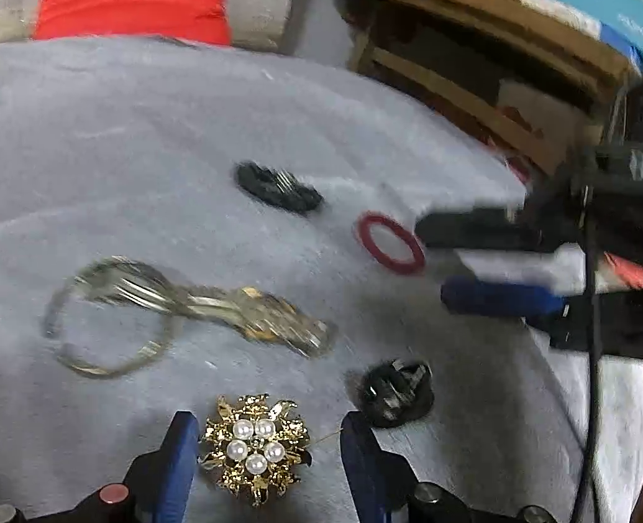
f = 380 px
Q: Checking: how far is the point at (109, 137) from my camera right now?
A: 27.5 cm
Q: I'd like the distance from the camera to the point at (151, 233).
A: 19.9 cm
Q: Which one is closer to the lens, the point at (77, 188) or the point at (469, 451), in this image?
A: the point at (469, 451)
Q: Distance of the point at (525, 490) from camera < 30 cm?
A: yes
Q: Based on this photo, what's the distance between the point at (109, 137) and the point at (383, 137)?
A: 28.4 cm
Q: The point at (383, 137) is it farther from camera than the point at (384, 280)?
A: yes
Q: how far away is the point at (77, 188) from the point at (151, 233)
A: 7.8 cm
